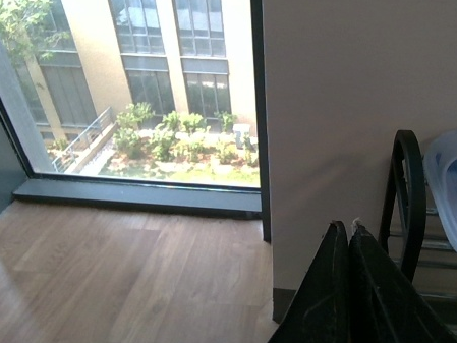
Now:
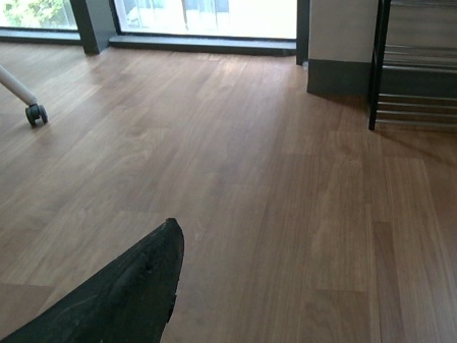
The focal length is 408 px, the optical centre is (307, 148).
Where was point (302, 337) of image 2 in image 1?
out of view
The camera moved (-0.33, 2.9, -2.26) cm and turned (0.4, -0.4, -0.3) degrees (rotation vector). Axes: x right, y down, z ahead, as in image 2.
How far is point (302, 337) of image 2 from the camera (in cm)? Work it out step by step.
In image 1: out of view, so can't triangulate
Depth ≈ 61.3 cm
